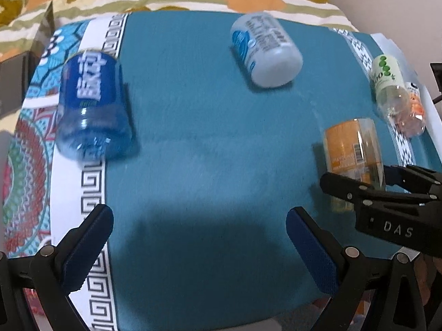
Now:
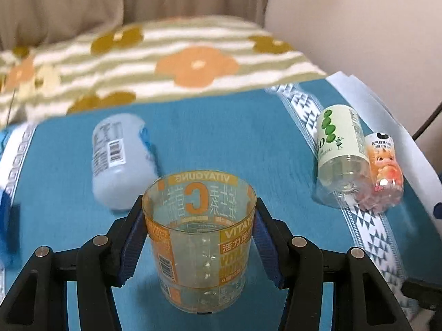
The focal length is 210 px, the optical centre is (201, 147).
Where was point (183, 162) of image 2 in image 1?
hidden
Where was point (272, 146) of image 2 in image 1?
[346, 69]
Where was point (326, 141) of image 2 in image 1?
[384, 74]
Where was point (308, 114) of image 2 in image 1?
[363, 56]
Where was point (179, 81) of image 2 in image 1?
[232, 6]
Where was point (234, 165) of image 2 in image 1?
[327, 74]
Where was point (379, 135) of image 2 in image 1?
[412, 85]
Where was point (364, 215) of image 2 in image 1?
[399, 135]
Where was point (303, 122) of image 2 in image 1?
[360, 59]
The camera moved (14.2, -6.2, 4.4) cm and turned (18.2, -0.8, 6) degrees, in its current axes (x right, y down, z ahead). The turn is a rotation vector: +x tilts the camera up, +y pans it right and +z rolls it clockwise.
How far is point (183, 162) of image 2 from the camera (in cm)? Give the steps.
Match in image 1: hidden, so can't triangulate
Estimated depth: about 23.0 cm
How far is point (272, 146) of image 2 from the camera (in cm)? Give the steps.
Match in image 1: (346, 69)
Lens distortion: too large to triangulate
Estimated depth: about 24.8 cm
